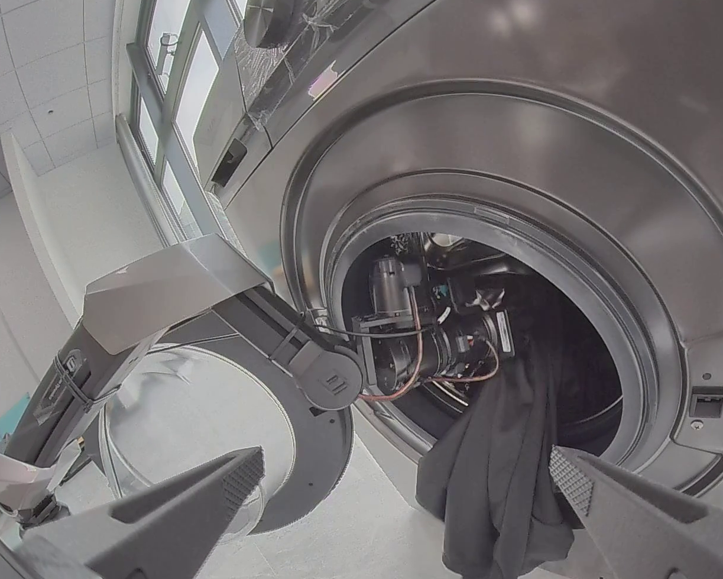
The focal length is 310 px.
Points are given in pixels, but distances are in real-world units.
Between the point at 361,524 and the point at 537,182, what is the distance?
2.595 feet

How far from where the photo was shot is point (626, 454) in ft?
0.53

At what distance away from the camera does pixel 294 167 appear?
25.4 centimetres

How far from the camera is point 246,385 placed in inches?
14.77

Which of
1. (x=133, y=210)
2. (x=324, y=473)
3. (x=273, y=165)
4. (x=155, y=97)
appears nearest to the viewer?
(x=273, y=165)

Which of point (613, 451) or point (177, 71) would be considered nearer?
point (613, 451)

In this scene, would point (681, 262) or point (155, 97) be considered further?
point (155, 97)

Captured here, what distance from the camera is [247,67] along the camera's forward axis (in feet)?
0.73

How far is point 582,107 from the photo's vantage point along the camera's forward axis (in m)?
0.10

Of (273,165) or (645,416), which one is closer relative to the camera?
(645,416)

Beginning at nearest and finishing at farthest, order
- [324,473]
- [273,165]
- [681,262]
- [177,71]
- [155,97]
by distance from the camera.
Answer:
1. [681,262]
2. [273,165]
3. [324,473]
4. [177,71]
5. [155,97]

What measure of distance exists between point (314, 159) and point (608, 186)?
201 mm

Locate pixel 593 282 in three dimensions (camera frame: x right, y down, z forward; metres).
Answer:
(0.123, -0.004, 0.135)

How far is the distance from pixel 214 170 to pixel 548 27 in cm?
36.9

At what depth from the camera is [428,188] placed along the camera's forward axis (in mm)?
184

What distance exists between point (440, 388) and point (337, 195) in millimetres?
302

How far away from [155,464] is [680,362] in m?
0.61

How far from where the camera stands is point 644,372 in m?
0.13

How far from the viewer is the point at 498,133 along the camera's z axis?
0.433 ft

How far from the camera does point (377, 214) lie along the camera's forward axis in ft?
0.74

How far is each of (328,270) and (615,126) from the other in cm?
26.0

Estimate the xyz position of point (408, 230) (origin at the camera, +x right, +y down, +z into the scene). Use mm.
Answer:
(32, -41, 209)

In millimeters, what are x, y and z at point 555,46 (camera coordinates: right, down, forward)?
(76, -101, 90)
